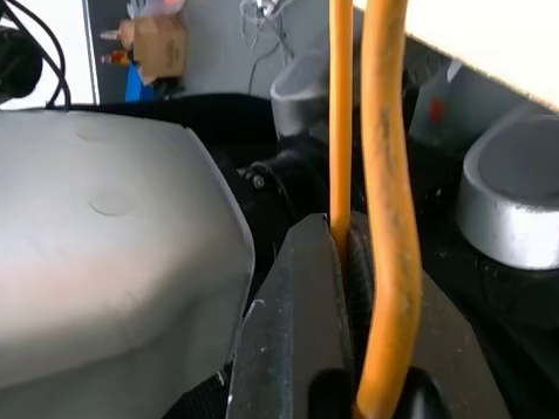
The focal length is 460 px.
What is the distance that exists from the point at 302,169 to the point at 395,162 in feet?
0.841

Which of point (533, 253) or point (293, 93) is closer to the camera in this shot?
point (533, 253)

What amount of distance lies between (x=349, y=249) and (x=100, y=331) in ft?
0.465

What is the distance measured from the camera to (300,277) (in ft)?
0.231

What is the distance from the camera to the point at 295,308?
0.216ft

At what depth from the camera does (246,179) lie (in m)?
0.295

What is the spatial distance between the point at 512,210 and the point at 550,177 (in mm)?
25

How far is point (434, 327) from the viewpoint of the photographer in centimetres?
6.4

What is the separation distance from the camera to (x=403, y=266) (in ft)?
0.181

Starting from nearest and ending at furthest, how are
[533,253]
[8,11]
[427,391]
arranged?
[427,391] → [533,253] → [8,11]

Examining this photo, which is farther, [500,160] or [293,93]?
[293,93]

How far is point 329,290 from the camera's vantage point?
0.069 meters

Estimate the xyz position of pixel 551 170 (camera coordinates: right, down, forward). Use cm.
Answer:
(13.9, -2.0, 23.1)

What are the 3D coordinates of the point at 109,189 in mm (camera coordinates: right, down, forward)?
(-82, -10, 226)

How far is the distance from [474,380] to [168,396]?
0.660ft

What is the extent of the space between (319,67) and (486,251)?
234 millimetres

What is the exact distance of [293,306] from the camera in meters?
0.066

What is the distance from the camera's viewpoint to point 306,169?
0.310m

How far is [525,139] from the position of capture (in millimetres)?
249

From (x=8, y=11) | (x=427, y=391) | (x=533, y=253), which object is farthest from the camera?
(x=8, y=11)

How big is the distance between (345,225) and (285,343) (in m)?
0.027

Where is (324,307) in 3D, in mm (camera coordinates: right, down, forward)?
(6, 14, 66)

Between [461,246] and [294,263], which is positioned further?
[461,246]
